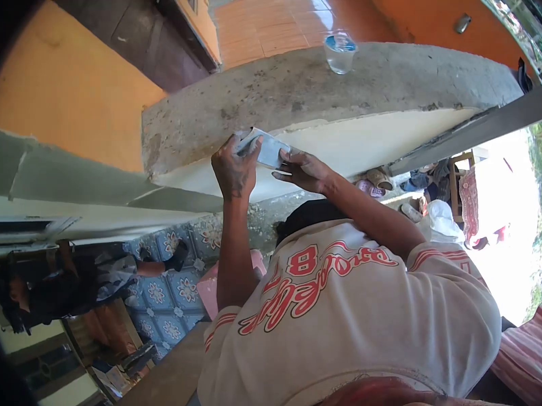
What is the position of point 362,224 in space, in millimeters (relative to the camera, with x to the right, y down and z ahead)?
(192, 46, 409)

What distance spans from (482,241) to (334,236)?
1.693 m

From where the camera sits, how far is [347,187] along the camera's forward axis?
41.6 centimetres

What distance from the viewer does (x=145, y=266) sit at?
5.689ft

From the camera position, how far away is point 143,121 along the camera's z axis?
0.472m

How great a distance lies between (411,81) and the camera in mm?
361

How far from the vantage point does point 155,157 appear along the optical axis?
459 mm

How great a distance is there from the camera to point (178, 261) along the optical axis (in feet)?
5.457

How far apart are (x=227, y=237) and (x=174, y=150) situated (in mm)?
247

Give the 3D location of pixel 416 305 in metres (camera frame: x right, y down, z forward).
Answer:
(0.143, 0.104, 0.153)

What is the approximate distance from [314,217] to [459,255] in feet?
1.095

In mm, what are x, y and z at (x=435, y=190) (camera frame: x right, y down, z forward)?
(1296, -107, 1282)

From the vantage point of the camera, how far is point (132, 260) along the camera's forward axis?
3.862 ft

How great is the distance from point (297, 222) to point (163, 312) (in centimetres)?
200.0

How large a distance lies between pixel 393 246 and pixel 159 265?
1.911 meters

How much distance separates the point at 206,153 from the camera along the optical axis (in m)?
0.429

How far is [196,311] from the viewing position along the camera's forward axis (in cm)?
163.0

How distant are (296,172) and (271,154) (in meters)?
0.072
